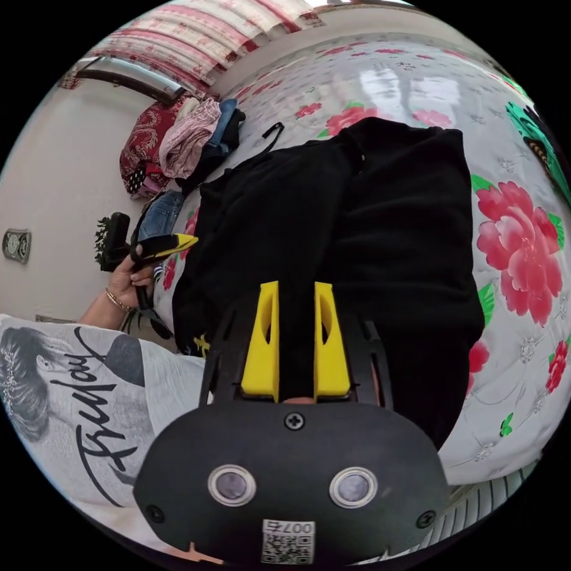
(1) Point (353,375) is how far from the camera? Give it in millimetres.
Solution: 61 mm
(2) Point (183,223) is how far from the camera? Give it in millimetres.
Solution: 621 mm
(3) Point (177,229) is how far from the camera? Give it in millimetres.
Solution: 655 mm
